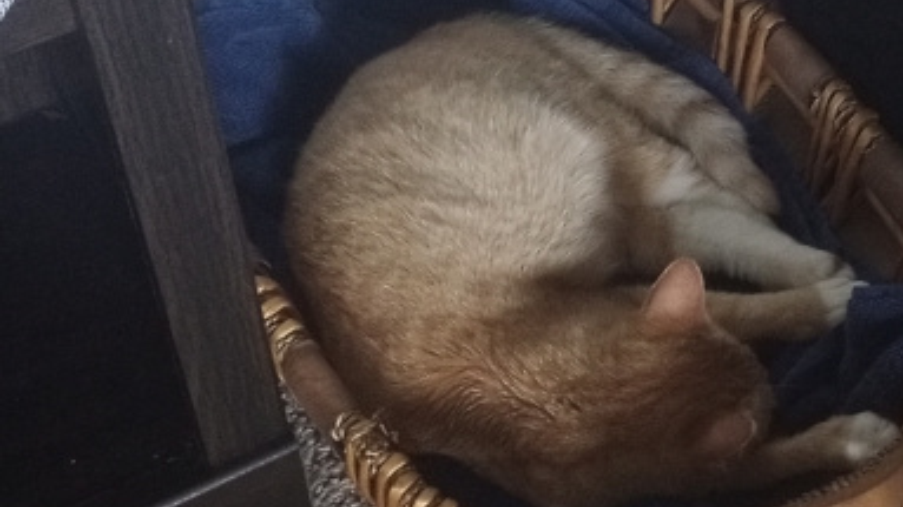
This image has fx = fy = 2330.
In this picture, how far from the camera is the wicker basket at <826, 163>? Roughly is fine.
The camera is 152 cm from the wicker basket at <826, 163>.

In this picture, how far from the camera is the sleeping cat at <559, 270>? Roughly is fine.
The camera is 144 cm from the sleeping cat at <559, 270>.

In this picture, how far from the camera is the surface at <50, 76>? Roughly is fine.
The camera is 154 cm from the surface at <50, 76>.

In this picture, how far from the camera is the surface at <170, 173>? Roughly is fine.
The camera is 123 cm from the surface at <170, 173>.

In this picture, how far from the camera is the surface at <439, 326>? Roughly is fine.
The camera is 139 cm from the surface at <439, 326>.

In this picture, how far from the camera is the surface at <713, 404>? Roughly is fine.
The camera is 136 cm from the surface at <713, 404>.

